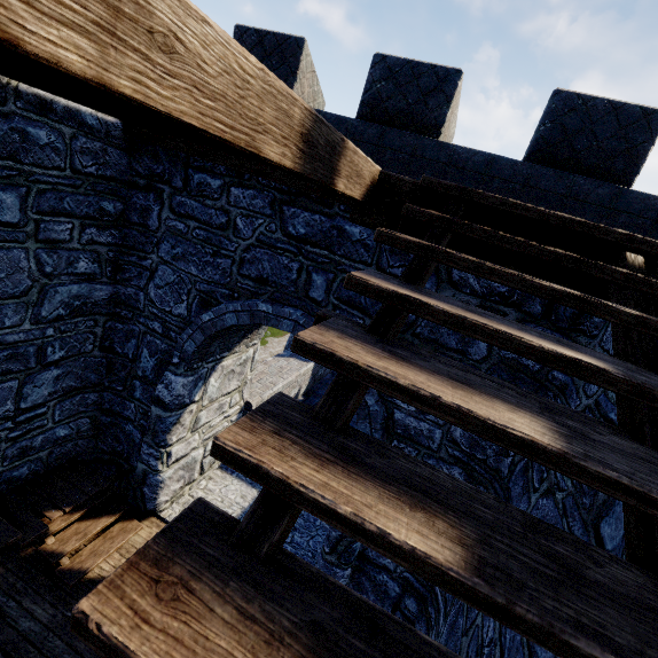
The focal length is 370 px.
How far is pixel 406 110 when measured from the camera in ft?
17.6

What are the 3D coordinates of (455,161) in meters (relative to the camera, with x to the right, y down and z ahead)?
(1.75, -2.32, 5.01)

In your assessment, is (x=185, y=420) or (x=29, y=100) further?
(x=185, y=420)

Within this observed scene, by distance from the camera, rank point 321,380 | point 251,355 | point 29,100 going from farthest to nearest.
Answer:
point 321,380 > point 251,355 > point 29,100

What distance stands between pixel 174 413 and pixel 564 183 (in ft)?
20.7

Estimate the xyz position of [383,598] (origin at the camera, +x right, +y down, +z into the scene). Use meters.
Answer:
(0.76, 3.75, 5.08)

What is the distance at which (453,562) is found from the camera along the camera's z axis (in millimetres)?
768

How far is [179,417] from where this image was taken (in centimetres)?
581

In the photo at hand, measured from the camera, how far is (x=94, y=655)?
14.8 feet

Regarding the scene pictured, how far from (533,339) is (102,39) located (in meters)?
1.38

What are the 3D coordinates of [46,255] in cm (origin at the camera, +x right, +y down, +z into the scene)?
(-353, -93, 470)

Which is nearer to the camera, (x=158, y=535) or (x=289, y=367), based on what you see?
(x=158, y=535)

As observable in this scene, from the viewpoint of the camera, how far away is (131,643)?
2.14 feet

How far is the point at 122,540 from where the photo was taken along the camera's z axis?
18.8ft

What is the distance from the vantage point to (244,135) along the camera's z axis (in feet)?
3.78

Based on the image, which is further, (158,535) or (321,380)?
(321,380)

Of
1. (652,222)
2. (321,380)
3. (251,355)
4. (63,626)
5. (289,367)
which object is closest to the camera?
(652,222)

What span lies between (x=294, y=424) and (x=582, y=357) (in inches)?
38.9

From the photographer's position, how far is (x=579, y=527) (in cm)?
225

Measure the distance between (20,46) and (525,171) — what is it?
5.39 meters

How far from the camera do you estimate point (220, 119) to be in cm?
104

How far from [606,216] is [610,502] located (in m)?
3.91

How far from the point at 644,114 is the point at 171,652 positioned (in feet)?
21.1
